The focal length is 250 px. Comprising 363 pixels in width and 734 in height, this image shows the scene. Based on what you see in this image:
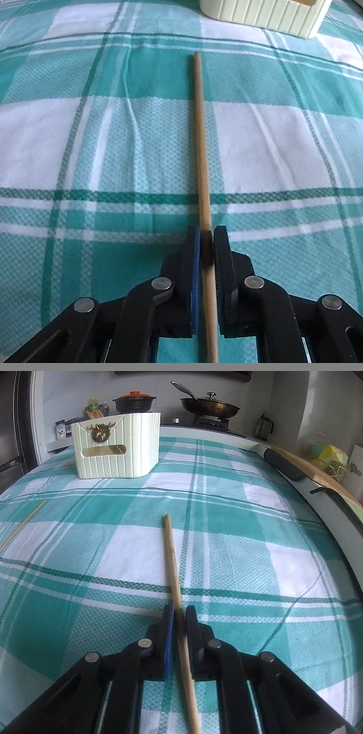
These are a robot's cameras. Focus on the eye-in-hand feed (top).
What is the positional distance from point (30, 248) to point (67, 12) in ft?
0.921

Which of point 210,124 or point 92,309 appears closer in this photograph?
point 92,309

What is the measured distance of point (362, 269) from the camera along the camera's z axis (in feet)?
0.402

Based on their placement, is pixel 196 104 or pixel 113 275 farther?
pixel 196 104

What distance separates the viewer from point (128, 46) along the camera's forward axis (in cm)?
20.4

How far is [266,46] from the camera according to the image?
0.229 meters

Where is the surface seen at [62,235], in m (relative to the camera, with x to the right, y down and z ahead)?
(-0.064, 0.029, 0.121)

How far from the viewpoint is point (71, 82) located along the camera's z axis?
177 millimetres

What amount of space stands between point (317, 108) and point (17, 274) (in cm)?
25.1

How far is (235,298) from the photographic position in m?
0.071

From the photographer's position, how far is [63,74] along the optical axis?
0.181m

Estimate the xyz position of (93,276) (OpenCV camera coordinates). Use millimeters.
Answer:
(-44, 47, 114)

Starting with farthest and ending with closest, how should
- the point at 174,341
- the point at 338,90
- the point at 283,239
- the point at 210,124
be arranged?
the point at 338,90
the point at 210,124
the point at 283,239
the point at 174,341

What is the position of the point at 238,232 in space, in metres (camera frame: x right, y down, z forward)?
(0.031, 0.028, 0.132)

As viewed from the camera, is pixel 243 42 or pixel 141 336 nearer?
pixel 141 336

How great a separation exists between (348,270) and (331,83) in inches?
7.54

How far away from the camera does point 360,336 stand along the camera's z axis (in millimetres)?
45

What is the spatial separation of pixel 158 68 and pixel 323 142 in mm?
146

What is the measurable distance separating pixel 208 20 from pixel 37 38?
0.197 meters

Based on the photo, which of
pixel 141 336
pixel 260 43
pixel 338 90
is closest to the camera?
pixel 141 336

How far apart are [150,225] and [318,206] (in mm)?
104

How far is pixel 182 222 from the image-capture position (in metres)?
0.133

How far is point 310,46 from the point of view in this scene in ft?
0.820
